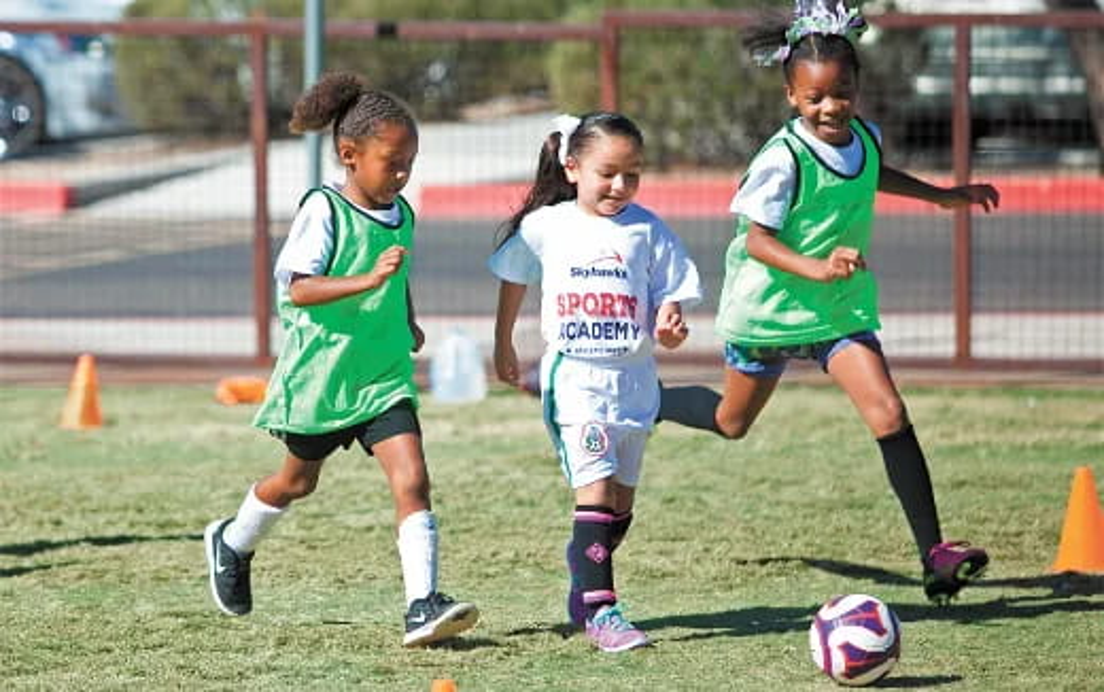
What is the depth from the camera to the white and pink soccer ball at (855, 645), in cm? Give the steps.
Edges: (854, 593), (854, 687)
Physical size parallel to the image plane ≈ 25.2 cm
Apparent size = 687 − 593 = 94 px
Focal length ≈ 4710 px
Depth = focal length × physical size / apparent size = 4710 × 25.2 / 94 = 1262.7 cm
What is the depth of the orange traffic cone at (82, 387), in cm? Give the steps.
Edges: (83, 353), (83, 430)
Physical size parallel to the image plane ≈ 37.0 cm
Apparent size = 430 − 353 = 77 px
Depth = focal length × physical size / apparent size = 4710 × 37.0 / 77 = 2263.2 cm
